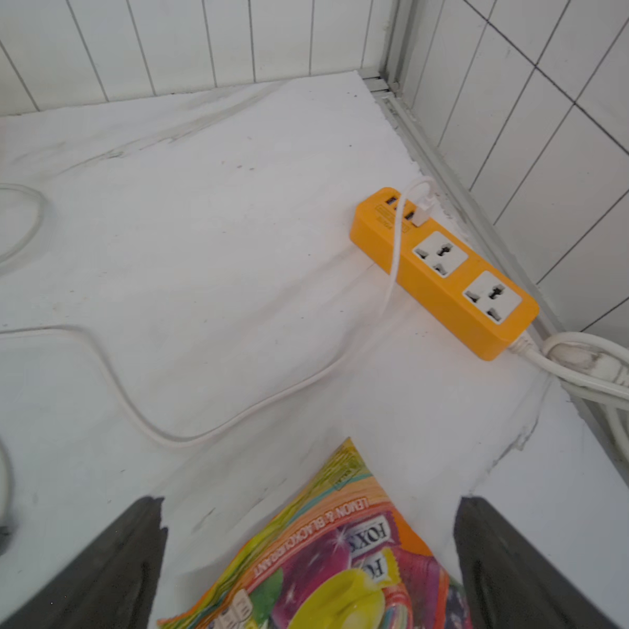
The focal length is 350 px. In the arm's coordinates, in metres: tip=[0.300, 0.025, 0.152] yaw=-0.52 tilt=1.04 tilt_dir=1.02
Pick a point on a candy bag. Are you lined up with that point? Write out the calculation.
Candy bag: pixel (345, 555)
Going straight down, the gripper lands at: (304, 536)
Error right in the picture ≈ 0.021 m
Error up in the picture ≈ -0.009 m
Picture right, in the arm's axes = (cos(yaw), sin(yaw)) = (cos(-0.52), sin(-0.52)) = (0.868, -0.497)
Picture up, in the arm's axes = (-sin(yaw), cos(yaw)) = (0.497, 0.868)
Move = error right · picture right + error up · picture up = 0.021 · (0.868, -0.497) + (-0.009) · (0.497, 0.868) = (0.014, -0.018) m
Target = tip + move = (0.300, 0.025) + (0.014, -0.018) = (0.314, 0.007) m
Distance to move = √(0.014² + (-0.018)²) = 0.023 m
Lined up (within 0.02 m)? 0.023 ≥ 0.02, so no
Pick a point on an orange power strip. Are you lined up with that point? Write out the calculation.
Orange power strip: pixel (443, 272)
Going straight down, the gripper lands at: (304, 536)
Error right in the picture ≈ 0.105 m
Error up in the picture ≈ 0.165 m
Picture right, in the arm's axes = (cos(yaw), sin(yaw)) = (cos(-0.52), sin(-0.52)) = (0.868, -0.497)
Picture up, in the arm's axes = (-sin(yaw), cos(yaw)) = (0.497, 0.868)
Move = error right · picture right + error up · picture up = 0.105 · (0.868, -0.497) + 0.165 · (0.497, 0.868) = (0.173, 0.091) m
Target = tip + move = (0.300, 0.025) + (0.173, 0.091) = (0.473, 0.116) m
Distance to move = √(0.173² + 0.091²) = 0.195 m
Lined up (within 0.02 m)? 0.195 ≥ 0.02, so no
